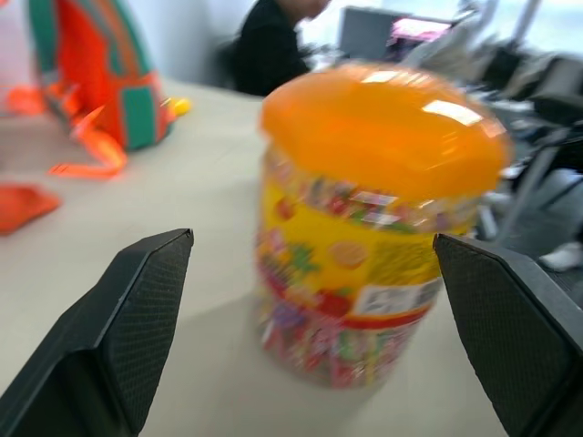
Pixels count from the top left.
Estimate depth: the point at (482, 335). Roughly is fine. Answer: Maybe 0.08 m.
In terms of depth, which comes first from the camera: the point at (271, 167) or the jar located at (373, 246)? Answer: The jar located at (373, 246) is in front.
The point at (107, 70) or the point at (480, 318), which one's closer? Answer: It's the point at (480, 318).
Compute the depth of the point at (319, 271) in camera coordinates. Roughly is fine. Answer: 0.18 m or so.
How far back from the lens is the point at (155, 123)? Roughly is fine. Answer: Estimated at 0.49 m.
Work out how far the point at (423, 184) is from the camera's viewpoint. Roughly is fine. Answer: Estimated at 0.14 m.
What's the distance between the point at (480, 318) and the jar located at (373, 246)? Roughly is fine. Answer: About 0.08 m, straight-line.
